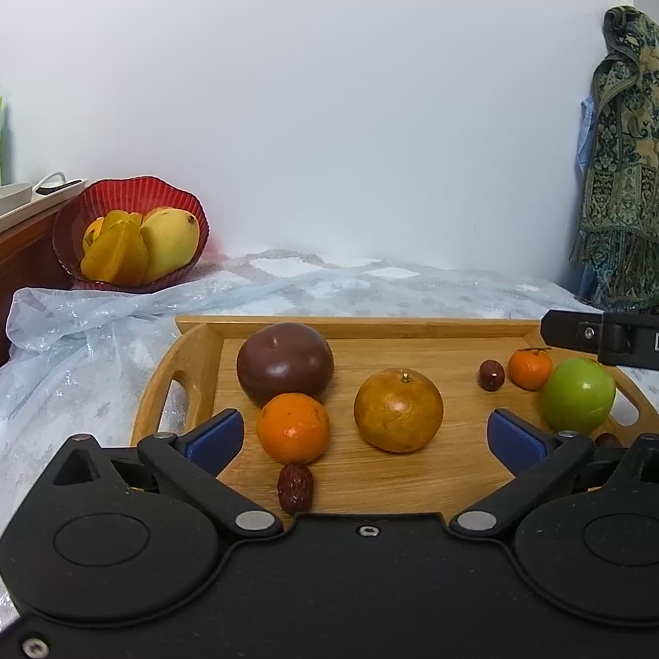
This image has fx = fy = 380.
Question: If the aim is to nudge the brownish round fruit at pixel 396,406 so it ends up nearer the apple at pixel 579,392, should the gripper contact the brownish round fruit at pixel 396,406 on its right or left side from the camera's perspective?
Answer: left

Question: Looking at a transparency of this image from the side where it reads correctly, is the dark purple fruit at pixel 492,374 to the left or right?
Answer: right

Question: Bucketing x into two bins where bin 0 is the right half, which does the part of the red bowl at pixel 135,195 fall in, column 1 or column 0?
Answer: column 1

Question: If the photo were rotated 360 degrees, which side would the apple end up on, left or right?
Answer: right

